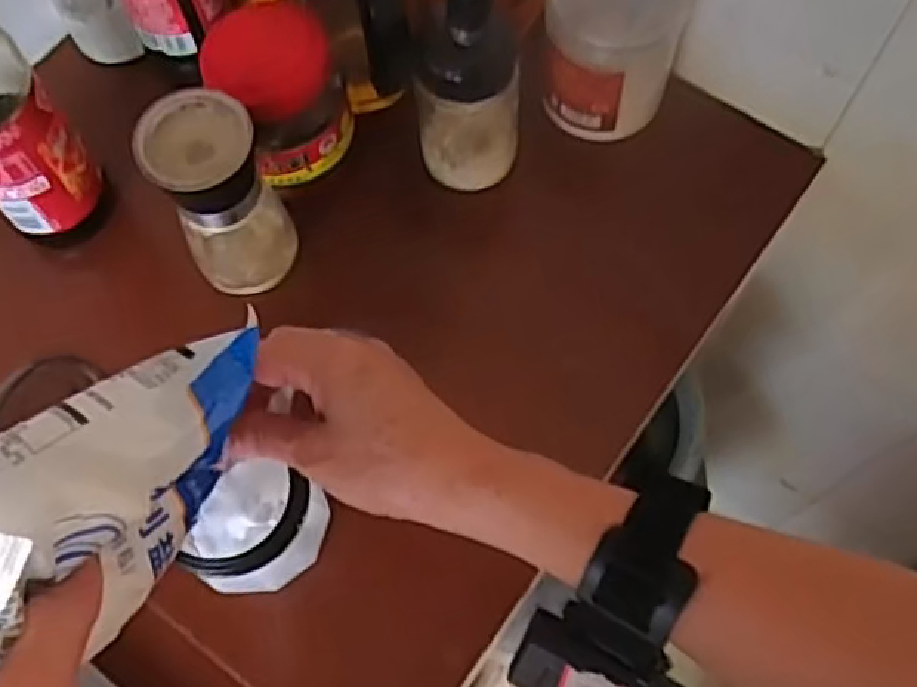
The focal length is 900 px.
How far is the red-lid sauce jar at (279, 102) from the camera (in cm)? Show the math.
Opposite edges: (231, 11), (332, 170)
Physical size ≈ 11.2 cm
Size in the image = √((332 − 231)² + (170 − 11)²) = 188 px
Depth = focal length × physical size / size in the image = 900 × 11.2 / 188 = 53.6 cm
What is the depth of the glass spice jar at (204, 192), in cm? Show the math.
Opposite edges: (169, 93), (268, 291)
Physical size ≈ 13.0 cm
Size in the image = √((268 − 169)² + (291 − 93)²) = 221 px
Depth = focal length × physical size / size in the image = 900 × 13.0 / 221 = 52.9 cm
